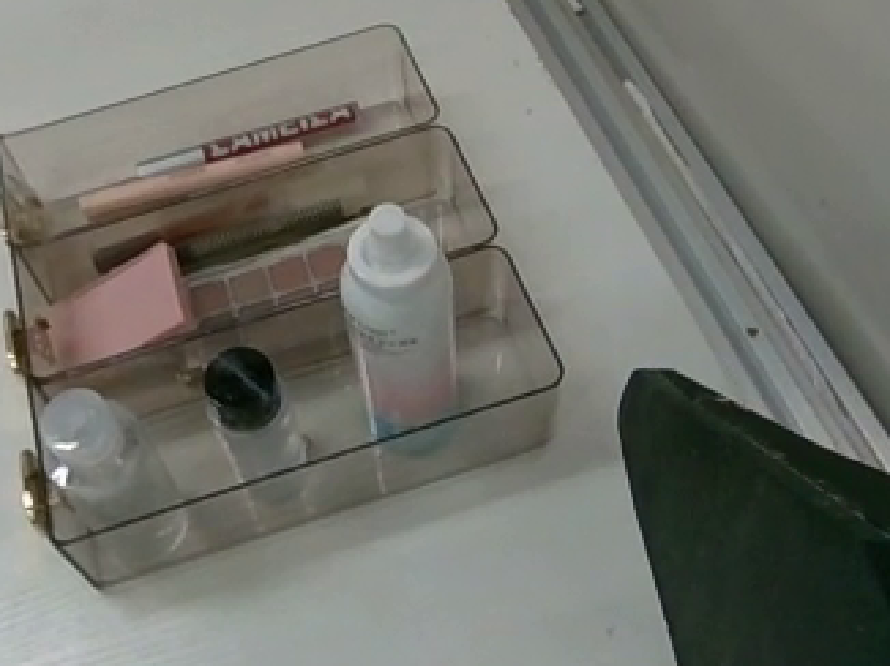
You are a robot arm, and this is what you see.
The forward offset of the white bottle @ (394, 271) from the gripper's fingertips along the gripper's axis is 16.9 cm.
Taken left-right from the claw, the white bottle @ (394, 271) is located 3.5 cm right.
